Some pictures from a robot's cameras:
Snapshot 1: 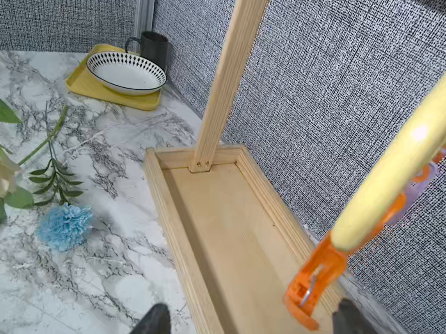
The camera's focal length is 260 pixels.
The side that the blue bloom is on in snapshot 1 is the left.
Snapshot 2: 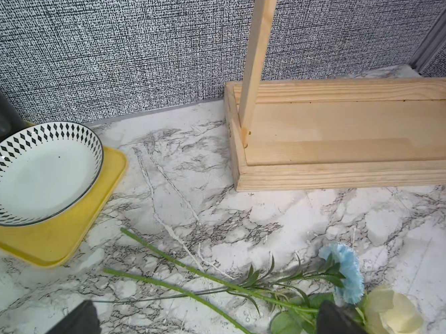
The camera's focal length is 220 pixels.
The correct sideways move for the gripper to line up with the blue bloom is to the right.
